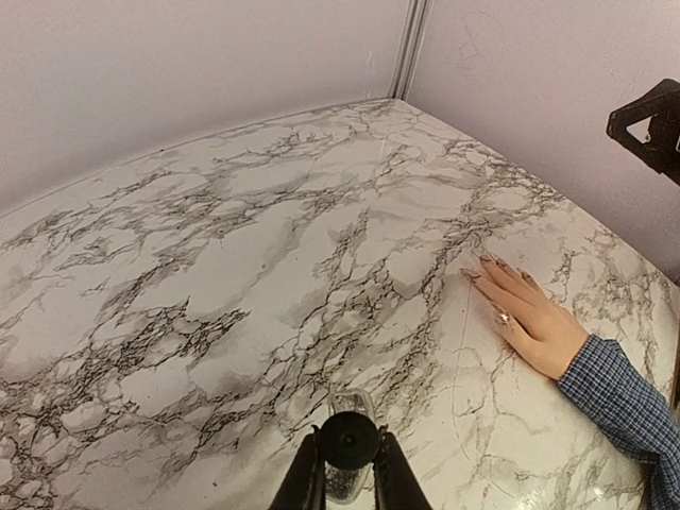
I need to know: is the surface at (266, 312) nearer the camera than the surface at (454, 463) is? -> No
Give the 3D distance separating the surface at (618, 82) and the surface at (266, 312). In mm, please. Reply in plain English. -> Measured point to point, the surface at (618, 82) and the surface at (266, 312) are 649 mm apart.
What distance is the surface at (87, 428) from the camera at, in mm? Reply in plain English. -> The surface at (87, 428) appears at a camera distance of 198 mm.
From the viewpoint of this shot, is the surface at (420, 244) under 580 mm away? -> Yes
